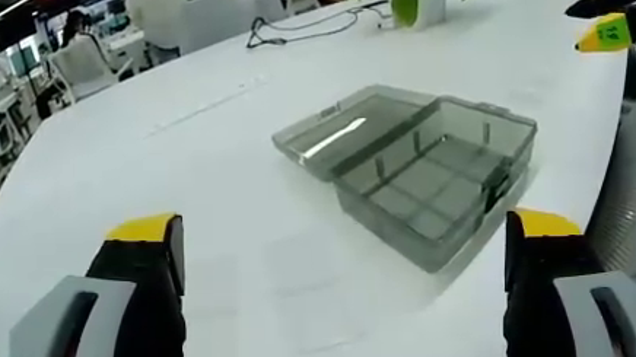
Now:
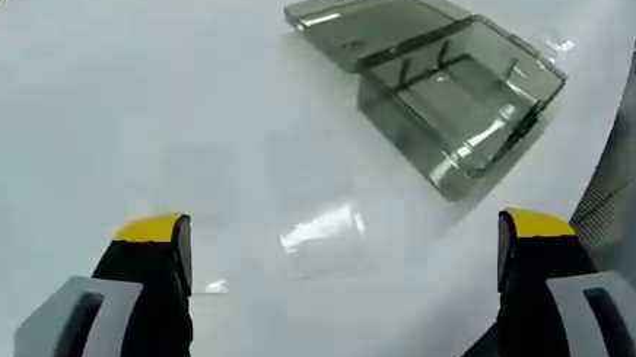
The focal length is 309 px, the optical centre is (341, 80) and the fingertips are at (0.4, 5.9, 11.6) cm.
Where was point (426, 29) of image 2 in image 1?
[394, 124]
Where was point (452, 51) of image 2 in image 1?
[427, 137]
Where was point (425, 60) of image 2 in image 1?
[401, 153]
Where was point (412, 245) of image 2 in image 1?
[399, 317]
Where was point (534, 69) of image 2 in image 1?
[504, 126]
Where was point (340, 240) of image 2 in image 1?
[335, 321]
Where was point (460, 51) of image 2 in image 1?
[436, 134]
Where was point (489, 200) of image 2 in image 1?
[475, 264]
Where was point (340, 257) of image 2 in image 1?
[335, 334]
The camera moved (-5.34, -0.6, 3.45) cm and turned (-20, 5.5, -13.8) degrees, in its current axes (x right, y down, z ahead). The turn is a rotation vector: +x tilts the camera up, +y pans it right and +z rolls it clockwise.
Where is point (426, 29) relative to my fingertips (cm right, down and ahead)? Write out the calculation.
Same point in image 1: (394, 124)
Lens distortion: small
With the camera's turn undone = (394, 124) rotated by (20, -5.5, 13.8) degrees = (365, 24)
Disparity in x = 365 - 426 = -61 px
Pixels from centre = 365 - 341 = 24 px
Depth = (focal length · move right - pixels from centre · move ahead) / disparity = (309 · (-5.34) - 24 · 3.45) / (-61) = (-1650.06 - 82.8) / (-61) = -1732.86 / (-61) = 28.4 cm
Right of the camera ≈ 8.1 cm
Down from the camera ≈ -4.9 cm
Offset = (right, down, depth) - fingertips = (8.1, -4.9, 28.4) - (0.4, 5.9, 11.6) = (7.7, -10.8, 16.8) cm
Between the fingers? no
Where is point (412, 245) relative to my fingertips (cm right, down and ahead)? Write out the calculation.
Same point in image 1: (399, 317)
Lens distortion: too large to triangulate
Depth by eye ≈ 16.5 cm
Right of the camera ≈ 4.3 cm
Down from the camera ≈ 10.0 cm
Offset = (right, down, depth) - fingertips = (4.3, 10.0, 16.5) - (0.4, 5.9, 11.6) = (3.9, 4.1, 4.9) cm
Between the fingers? no
